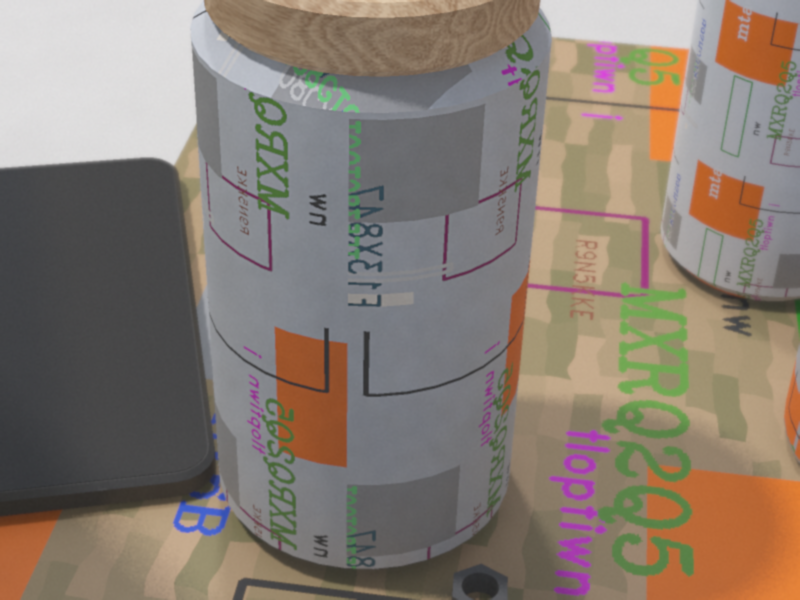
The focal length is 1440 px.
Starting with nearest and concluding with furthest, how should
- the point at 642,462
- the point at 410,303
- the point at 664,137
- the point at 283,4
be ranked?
the point at 283,4 < the point at 410,303 < the point at 642,462 < the point at 664,137

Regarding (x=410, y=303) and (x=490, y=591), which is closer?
(x=410, y=303)

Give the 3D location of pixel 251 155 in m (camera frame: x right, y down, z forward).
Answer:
(-0.029, -0.029, 0.285)

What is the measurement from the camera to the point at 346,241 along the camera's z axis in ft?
0.944

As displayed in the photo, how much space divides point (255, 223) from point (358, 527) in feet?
0.270

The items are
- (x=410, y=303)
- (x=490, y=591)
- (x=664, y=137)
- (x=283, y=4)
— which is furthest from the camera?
(x=664, y=137)

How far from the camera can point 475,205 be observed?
291 millimetres

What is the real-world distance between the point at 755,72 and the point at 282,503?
0.179 metres

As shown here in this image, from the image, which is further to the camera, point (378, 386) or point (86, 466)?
point (86, 466)

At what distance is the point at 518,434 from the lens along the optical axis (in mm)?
392

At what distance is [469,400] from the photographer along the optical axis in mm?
323

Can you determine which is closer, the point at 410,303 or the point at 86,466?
the point at 410,303

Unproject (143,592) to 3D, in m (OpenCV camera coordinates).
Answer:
(-0.061, 0.070, 0.343)

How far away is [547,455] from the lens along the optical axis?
15.20 inches

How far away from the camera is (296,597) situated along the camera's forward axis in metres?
0.343

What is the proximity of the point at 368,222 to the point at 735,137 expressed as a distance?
6.56 inches

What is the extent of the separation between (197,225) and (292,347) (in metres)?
0.172

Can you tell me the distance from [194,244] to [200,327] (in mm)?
44

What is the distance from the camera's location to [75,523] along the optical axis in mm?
361

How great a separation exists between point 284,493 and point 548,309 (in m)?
0.133

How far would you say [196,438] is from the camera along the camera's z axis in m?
0.375

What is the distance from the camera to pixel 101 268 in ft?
1.430

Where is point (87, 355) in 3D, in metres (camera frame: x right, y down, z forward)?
(-0.087, 0.015, 0.402)
